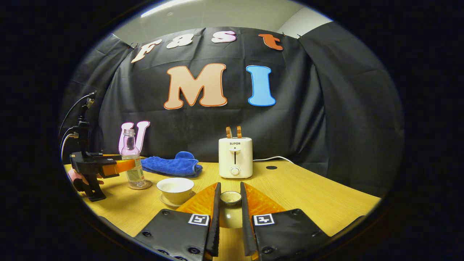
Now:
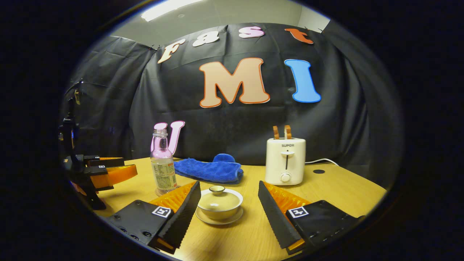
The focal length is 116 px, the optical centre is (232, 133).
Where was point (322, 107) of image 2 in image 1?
[276, 110]
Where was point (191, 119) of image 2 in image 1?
[156, 119]
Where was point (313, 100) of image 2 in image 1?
[267, 104]
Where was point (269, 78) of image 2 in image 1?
[229, 83]
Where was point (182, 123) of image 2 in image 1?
[148, 123]
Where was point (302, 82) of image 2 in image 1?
[259, 87]
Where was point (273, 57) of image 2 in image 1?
[237, 63]
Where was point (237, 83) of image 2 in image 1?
[199, 87]
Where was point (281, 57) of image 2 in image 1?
[244, 63]
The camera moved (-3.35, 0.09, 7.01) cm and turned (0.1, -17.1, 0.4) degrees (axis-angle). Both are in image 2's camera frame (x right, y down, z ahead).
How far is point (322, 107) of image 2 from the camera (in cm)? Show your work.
Match in image 1: (276, 110)
Lens distortion: too large to triangulate
Depth by eye ≈ 46.2 cm
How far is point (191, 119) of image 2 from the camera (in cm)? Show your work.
Match in image 1: (156, 119)
Lens distortion: too large to triangulate
Depth by eye ≈ 67.0 cm
